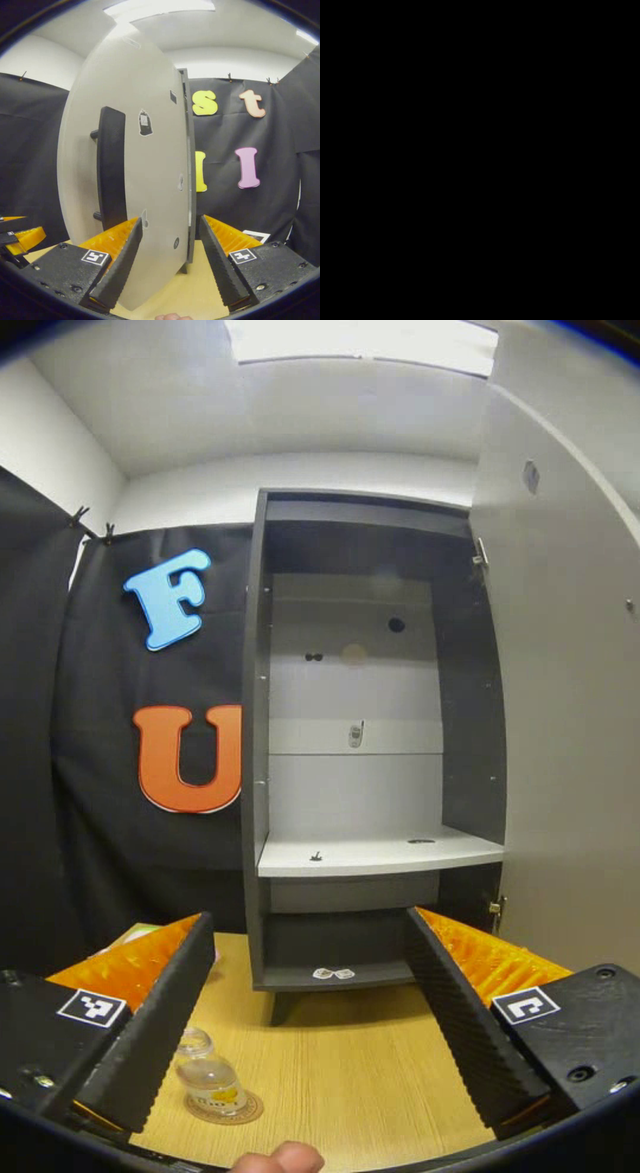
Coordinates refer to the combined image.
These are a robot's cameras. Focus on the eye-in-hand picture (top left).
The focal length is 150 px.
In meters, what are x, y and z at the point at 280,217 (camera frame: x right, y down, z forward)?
(0.867, 0.471, 0.669)

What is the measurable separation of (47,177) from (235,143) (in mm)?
1286

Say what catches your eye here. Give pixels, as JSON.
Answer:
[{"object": "tall dark bar handle", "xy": [111, 168]}]

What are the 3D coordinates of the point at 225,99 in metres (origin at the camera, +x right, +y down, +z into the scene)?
(0.516, -0.553, 0.948)

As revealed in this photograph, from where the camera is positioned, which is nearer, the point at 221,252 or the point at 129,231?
the point at 221,252

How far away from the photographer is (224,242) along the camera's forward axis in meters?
0.08

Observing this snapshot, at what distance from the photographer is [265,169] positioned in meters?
0.77

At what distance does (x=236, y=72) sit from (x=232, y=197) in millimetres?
1242

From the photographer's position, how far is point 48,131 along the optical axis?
0.75 metres

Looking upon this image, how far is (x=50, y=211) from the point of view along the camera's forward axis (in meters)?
0.66

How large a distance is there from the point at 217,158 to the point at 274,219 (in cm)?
69.6

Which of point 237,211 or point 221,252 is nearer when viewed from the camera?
point 221,252

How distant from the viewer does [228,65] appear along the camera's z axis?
38.42 inches

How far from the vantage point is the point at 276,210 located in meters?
0.69

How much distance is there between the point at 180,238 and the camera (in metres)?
0.34

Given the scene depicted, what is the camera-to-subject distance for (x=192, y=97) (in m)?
1.02

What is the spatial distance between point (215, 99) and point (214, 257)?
1.16 metres

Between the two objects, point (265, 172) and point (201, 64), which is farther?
point (201, 64)
